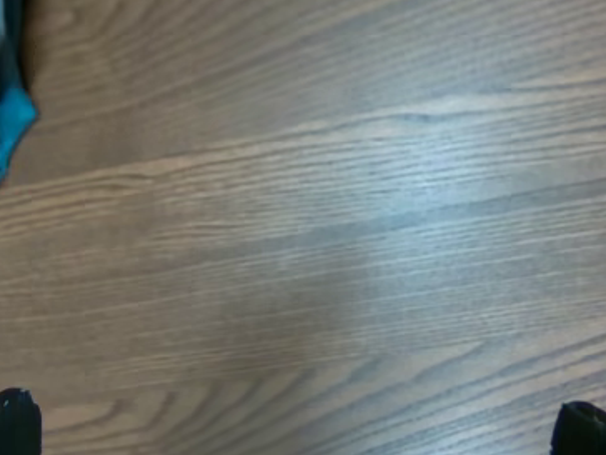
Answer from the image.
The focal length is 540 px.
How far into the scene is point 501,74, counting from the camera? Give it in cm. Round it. 36
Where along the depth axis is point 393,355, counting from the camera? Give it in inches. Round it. 14
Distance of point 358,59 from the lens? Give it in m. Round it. 0.37
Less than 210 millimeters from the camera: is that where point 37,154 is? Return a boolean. False
